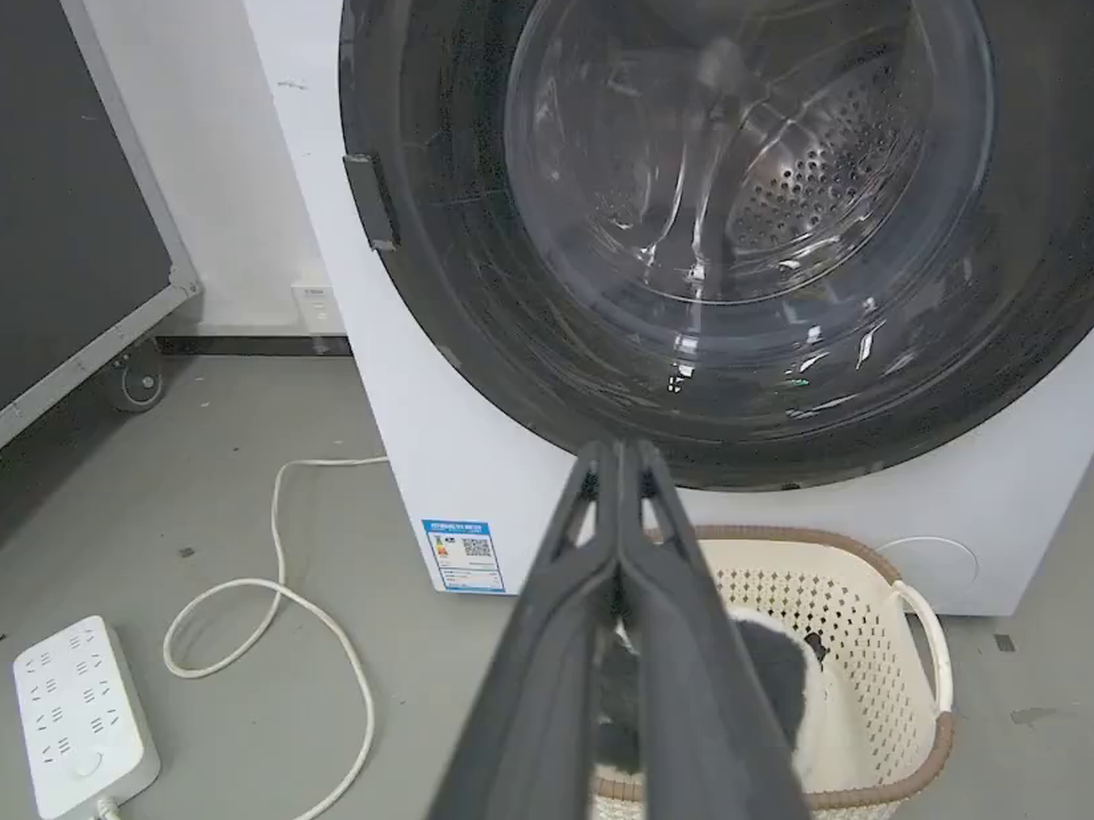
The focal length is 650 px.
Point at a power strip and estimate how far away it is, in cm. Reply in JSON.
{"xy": [84, 722], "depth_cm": 60.9}
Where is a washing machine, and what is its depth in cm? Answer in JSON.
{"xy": [757, 210], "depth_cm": 46.8}
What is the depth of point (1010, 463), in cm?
52.7
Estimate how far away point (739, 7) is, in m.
0.384
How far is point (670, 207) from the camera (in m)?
0.474
